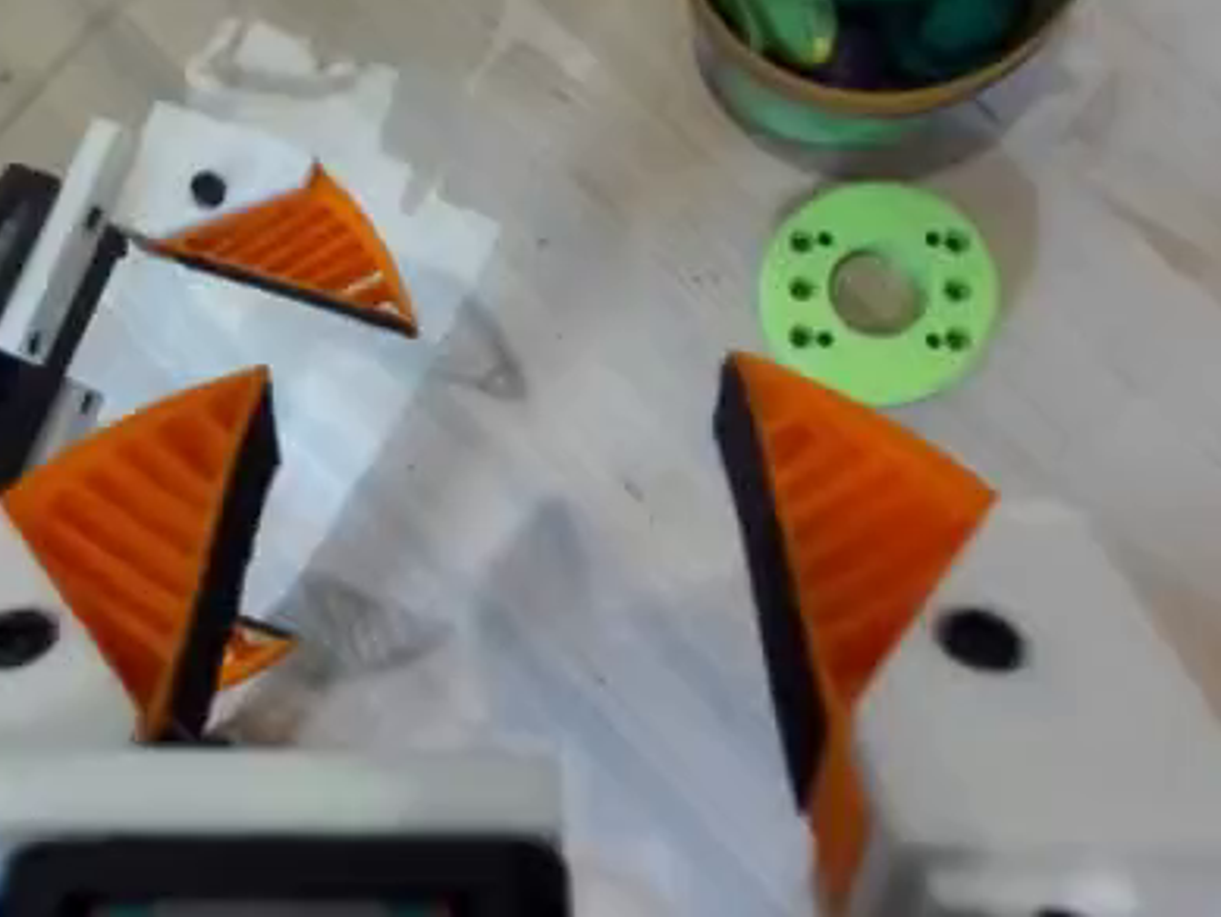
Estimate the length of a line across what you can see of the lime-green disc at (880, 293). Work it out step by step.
Real size ≈ 8.7 cm
Opposite edges: (761, 293), (996, 293)
Size in pixels = 996 - 761 = 235 px
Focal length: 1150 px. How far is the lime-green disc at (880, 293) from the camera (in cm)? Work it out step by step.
Distance from the camera = focal length * real size / size in pixels = 1150 * 8.7 / 235 = 42.6 cm
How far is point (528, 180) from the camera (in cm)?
49.5
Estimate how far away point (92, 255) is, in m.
0.334
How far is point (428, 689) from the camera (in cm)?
47.4
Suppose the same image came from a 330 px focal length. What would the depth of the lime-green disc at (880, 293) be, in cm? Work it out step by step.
Distance from the camera = focal length * real size / size in pixels = 330 * 8.7 / 235 = 12.2 cm
